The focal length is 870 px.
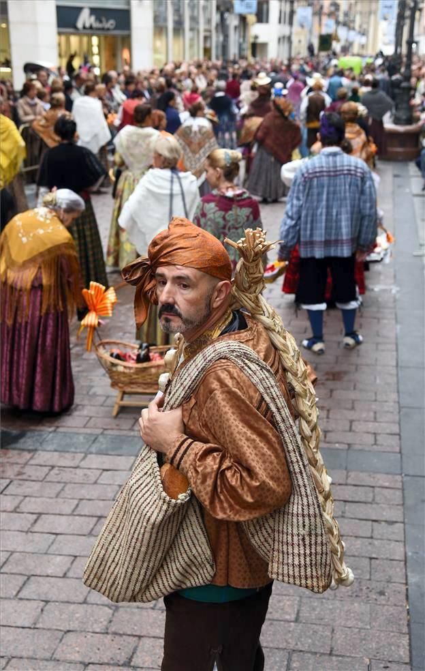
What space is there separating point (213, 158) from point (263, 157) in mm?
7906

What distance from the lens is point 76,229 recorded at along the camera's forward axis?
830 centimetres

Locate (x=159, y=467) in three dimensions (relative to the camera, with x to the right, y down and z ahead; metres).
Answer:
(-0.15, 0.37, 2.47)

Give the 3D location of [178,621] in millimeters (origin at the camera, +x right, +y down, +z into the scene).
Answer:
(-103, 856, 2609)

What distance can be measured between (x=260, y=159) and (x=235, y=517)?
11.8 metres

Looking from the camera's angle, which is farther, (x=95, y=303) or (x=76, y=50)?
(x=76, y=50)

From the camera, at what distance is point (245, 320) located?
2555mm

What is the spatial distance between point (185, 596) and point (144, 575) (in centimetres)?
17

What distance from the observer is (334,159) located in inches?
262

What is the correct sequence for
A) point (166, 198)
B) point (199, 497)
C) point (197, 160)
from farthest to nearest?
1. point (197, 160)
2. point (166, 198)
3. point (199, 497)

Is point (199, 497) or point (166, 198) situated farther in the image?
point (166, 198)

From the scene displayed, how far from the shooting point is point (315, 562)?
2428 millimetres

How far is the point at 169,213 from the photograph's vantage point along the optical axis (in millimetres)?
6848

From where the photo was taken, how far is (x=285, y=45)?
76250mm

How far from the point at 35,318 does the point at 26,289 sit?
0.66 feet

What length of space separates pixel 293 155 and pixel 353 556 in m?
11.6

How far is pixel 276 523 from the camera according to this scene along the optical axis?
2412mm

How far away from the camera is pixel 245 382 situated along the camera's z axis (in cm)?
230

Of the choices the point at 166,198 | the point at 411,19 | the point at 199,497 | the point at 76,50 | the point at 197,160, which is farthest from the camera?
the point at 411,19

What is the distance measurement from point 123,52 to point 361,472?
55.8 feet

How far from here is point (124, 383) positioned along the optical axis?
5.93 m

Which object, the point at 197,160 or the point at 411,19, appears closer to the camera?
the point at 197,160

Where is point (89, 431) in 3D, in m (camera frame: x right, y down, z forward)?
(-0.81, 0.63, 5.73)
